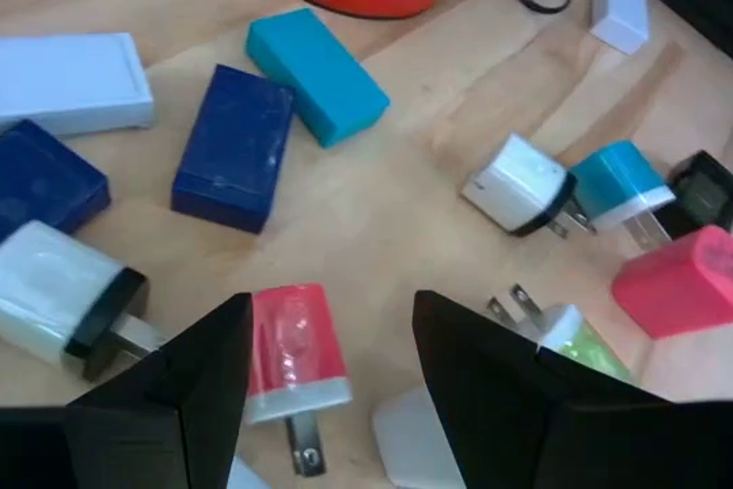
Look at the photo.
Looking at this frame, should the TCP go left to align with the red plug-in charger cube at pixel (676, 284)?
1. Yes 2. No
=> 2
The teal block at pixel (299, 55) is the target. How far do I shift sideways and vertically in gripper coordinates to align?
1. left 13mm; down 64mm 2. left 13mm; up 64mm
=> 2
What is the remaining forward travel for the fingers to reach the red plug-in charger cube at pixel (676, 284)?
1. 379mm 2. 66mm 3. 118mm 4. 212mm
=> 2
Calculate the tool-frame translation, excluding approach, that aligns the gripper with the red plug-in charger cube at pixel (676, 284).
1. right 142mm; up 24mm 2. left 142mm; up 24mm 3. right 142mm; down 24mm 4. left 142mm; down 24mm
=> 3
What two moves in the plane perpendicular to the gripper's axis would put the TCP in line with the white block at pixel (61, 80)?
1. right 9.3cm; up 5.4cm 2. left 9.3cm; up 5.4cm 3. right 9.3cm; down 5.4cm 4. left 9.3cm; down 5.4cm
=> 2
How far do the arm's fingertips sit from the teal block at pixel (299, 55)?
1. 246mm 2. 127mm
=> 2
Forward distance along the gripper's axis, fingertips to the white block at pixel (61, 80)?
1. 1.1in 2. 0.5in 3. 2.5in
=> 3
